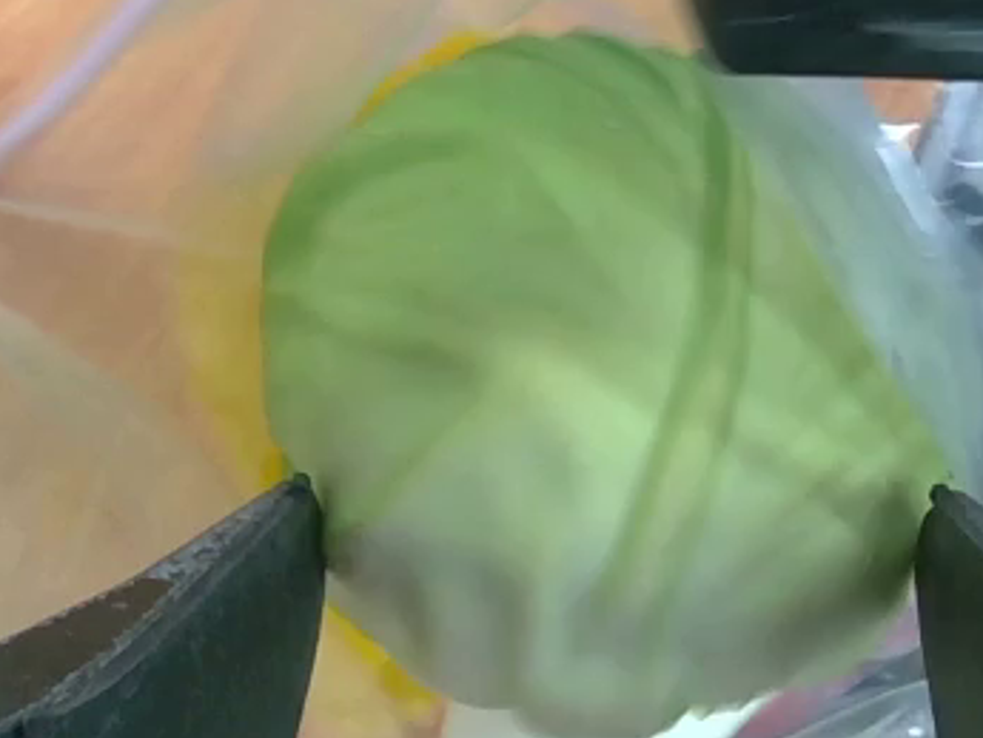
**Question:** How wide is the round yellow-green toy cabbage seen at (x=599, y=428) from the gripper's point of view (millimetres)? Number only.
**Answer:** 64

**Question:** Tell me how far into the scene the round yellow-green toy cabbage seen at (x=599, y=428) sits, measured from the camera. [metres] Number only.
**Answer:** 0.130

